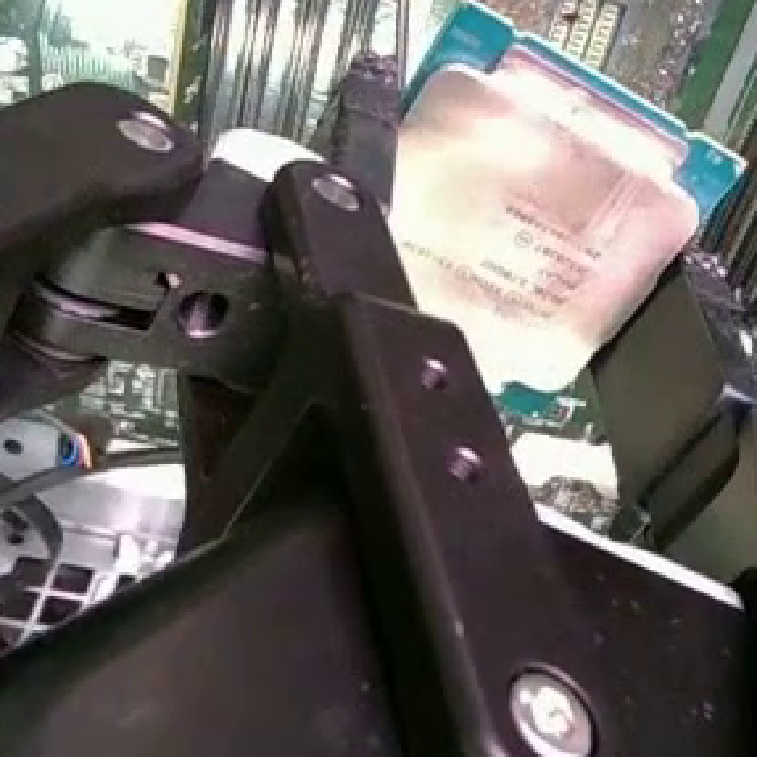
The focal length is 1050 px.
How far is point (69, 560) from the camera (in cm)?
33.0
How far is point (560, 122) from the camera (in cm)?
13.5
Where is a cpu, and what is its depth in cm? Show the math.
Pixel: (565, 191)
Opposite edges: (396, 135), (647, 290)
Apparent size = √((647 - 396)² + (290 - 135)²) = 295 px
True size ≈ 4.2 cm
Distance from the camera = focal length × true size / apparent size = 1050 × 4.2 / 295 = 14.9 cm
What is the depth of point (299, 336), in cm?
9.6
